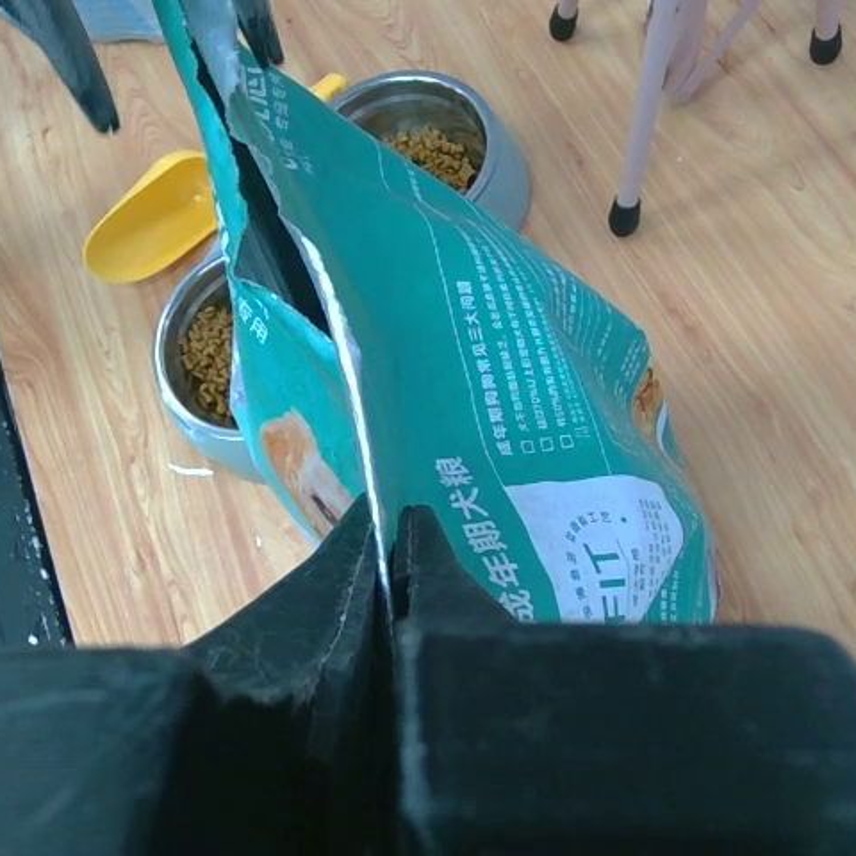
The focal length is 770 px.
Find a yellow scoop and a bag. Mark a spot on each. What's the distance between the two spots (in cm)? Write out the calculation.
Yellow scoop: pixel (157, 223), depth ≈ 54.3 cm
Bag: pixel (478, 393), depth ≈ 18.8 cm
Offset in the image plane ≈ 24.4 cm
Depth offset = 54.3 - 18.8 = 35.5 cm
Total distance = sqrt(offset in the image plane^2 + depth offset^2) = sqrt(24.4^2 + 35.5^2) = 43.1 cm
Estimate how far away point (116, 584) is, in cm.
50.1
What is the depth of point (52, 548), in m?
0.52
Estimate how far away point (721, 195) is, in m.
0.51
